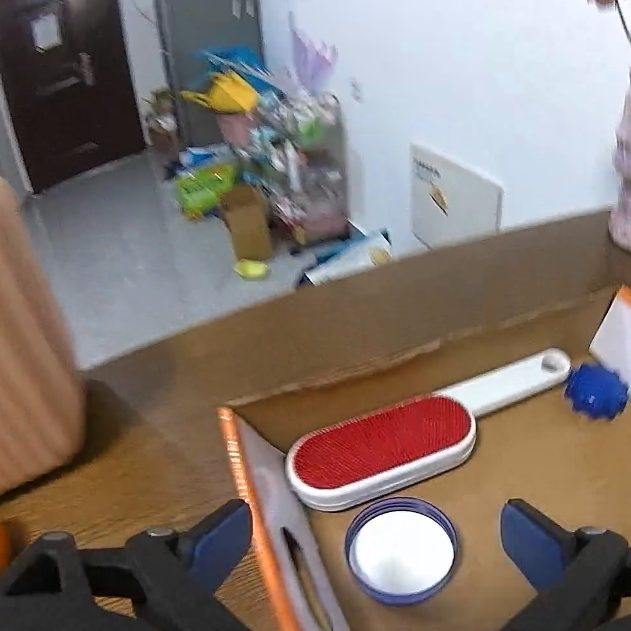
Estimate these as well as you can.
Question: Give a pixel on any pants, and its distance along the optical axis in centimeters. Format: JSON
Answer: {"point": null, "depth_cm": null}

Question: From where this photo was taken, how far away is the open cardboard box at (606, 468) in centimeters? A rough figure will do. Format: JSON
Answer: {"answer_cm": 32}

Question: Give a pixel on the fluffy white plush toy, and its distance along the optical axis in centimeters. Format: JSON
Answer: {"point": null, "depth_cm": null}

Question: 20 centimetres wide hole, the blue-rimmed white lid at (401, 558) pass or not
Format: JSON
Answer: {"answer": true}

Question: Point to a red-and-white lint brush. Format: JSON
Answer: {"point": [387, 452]}

